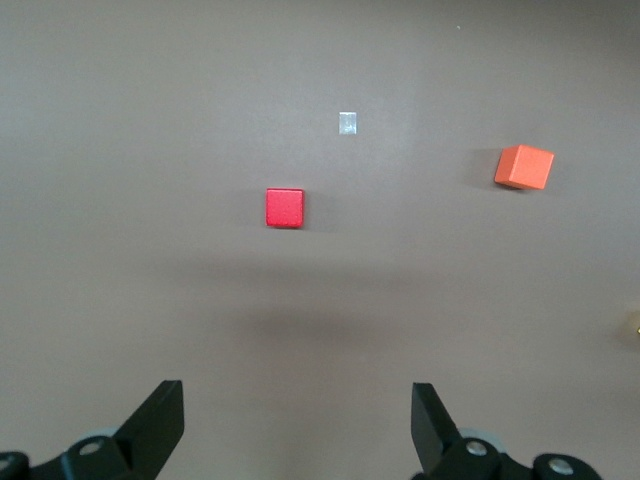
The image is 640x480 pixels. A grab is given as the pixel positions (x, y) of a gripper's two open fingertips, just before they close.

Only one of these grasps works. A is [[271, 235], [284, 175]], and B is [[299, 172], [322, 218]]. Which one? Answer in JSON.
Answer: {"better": "A", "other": "slips"}

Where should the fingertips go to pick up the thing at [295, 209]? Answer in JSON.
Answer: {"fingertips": [[261, 206], [311, 206]]}

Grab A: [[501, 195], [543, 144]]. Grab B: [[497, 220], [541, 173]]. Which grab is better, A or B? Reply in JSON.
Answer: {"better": "A", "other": "slips"}

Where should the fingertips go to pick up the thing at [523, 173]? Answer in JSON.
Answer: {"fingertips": [[503, 190], [535, 146]]}

